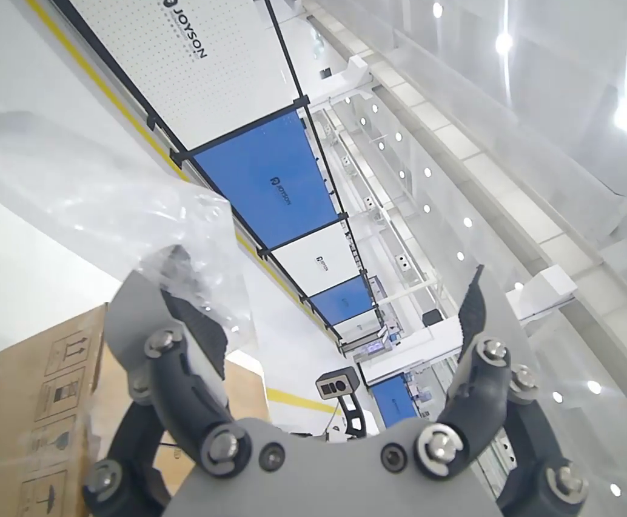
**Question:** Can you tell how far the surface at (204, 131) is from the camera? [feet]
**Answer:** 7.3

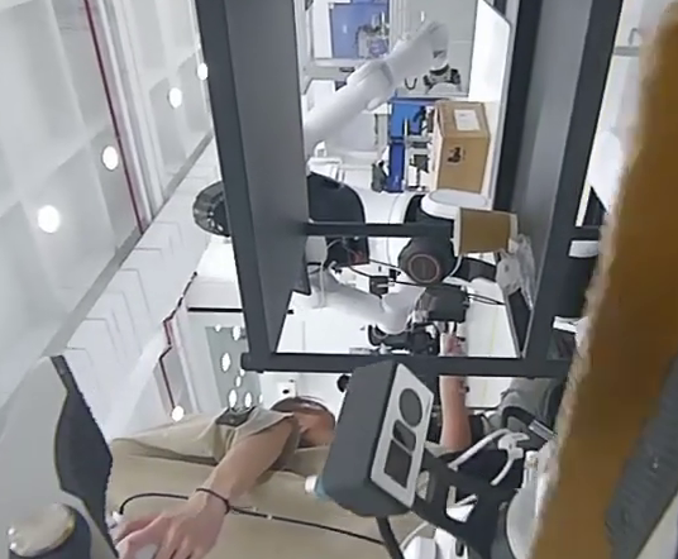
**Question:** Can you tell how far the surface at (643, 521) is from the camera? [feet]
**Answer:** 0.3

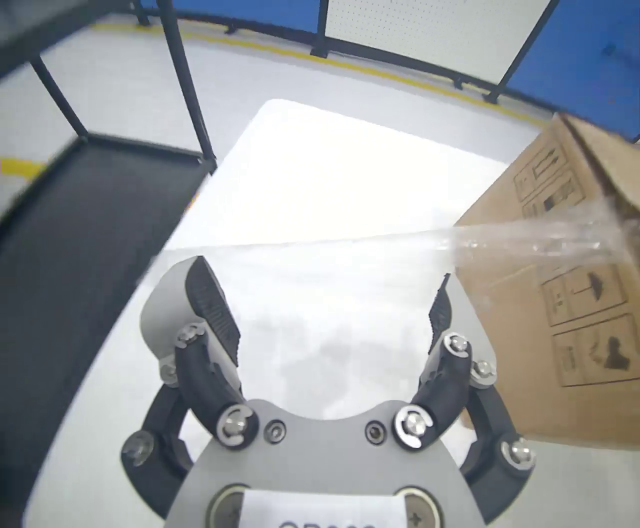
**Question:** Can you tell how far the surface at (129, 375) is from the camera? [feet]
**Answer:** 0.6

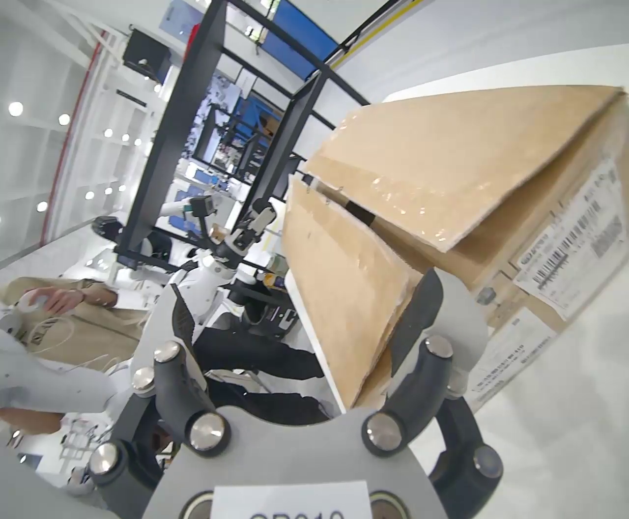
**Question:** Can you tell how far the surface at (262, 349) is from the camera? [feet]
**Answer:** 3.1

